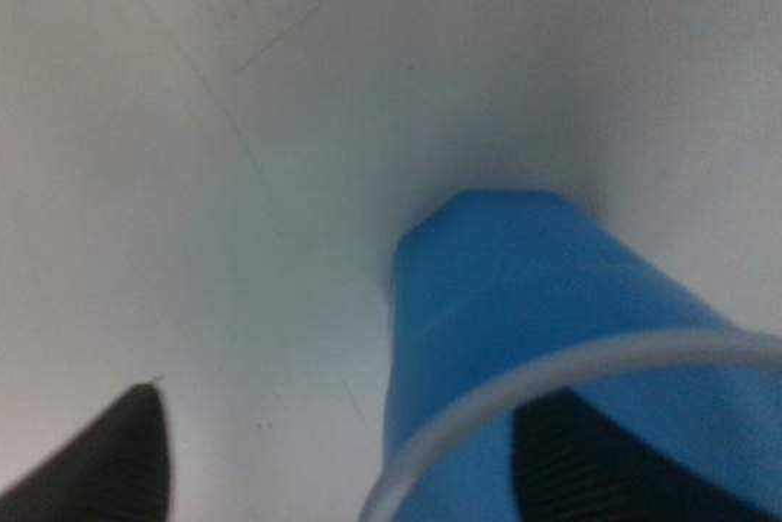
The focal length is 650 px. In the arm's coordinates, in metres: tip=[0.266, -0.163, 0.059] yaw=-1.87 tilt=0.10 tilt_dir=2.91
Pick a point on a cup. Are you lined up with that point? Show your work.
Cup: pixel (536, 303)
Going straight down, the gripper lands at: (337, 318)
Error right in the picture: about 0.037 m
Error up in the picture: about 0.015 m
Picture right, in the arm's axes = (cos(yaw), sin(yaw)) = (cos(-1.87), sin(-1.87)) = (-0.295, -0.956)
Picture up, in the arm's axes = (-sin(yaw), cos(yaw)) = (0.956, -0.295)
Move = error right * picture right + error up * picture up = 0.037 * (-0.295, -0.956) + 0.015 * (0.956, -0.295) = (0.003, -0.040) m
Target = tip + move = (0.266, -0.163) + (0.003, -0.040) = (0.269, -0.203) m
Length of the move = sqrt(0.003^2 + (-0.040)^2) = 0.040 m
Lined up (within 0.02 m)? 0.040 >= 0.02, so no
